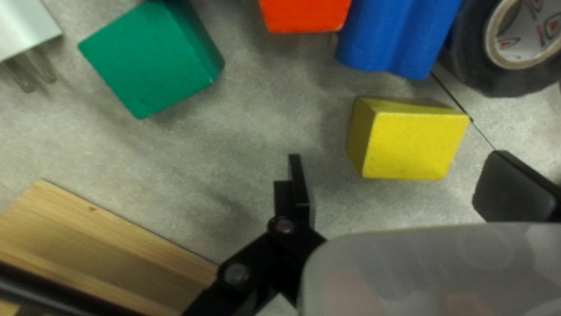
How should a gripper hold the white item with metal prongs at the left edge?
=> Hold it by its white body so the metal prongs don't get bent.
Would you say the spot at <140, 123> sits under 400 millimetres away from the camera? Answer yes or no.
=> yes
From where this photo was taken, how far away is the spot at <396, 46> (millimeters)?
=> 110 millimetres
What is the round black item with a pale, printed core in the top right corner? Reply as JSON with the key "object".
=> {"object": "roll of tape"}
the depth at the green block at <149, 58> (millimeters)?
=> 120 millimetres
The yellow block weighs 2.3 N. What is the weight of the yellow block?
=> 2.3 N
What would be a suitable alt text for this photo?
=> Brightly coloured blocks and a few other items lie on a grey surface near a black gripper.
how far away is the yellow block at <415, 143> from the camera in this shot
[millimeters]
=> 137 millimetres
